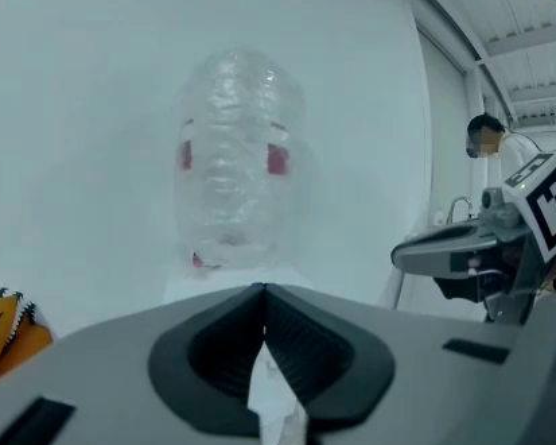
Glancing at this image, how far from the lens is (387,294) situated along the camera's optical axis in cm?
104.1

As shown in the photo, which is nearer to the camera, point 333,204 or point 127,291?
point 127,291

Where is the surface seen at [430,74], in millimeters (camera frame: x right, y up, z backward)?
(1334, 1170, -1227)

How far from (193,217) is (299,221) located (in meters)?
0.42

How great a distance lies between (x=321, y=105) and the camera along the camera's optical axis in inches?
26.06

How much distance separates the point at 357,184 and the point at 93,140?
0.92m

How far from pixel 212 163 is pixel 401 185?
3.143 feet

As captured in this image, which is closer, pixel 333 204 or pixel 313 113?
pixel 313 113

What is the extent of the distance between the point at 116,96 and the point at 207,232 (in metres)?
0.48

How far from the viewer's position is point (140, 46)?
1.235ft

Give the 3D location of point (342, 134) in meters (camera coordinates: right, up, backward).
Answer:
(0.258, 0.335, -0.725)

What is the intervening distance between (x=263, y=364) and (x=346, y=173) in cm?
68.2

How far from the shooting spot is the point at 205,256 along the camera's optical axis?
0.39m

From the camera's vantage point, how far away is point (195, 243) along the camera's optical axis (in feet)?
1.23

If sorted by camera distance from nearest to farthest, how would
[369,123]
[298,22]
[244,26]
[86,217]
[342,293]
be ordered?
[86,217]
[244,26]
[298,22]
[369,123]
[342,293]

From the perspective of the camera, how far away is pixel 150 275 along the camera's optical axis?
1.761 ft

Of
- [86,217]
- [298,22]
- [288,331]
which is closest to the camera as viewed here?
[288,331]

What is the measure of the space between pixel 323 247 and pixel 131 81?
85.0 cm

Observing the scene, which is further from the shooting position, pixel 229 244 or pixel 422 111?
pixel 422 111

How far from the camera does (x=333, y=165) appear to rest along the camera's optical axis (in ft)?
2.39

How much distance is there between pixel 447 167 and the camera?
142.8 cm

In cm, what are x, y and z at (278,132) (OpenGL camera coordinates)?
(0.2, 17.0, -36.1)

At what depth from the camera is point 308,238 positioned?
0.74 m
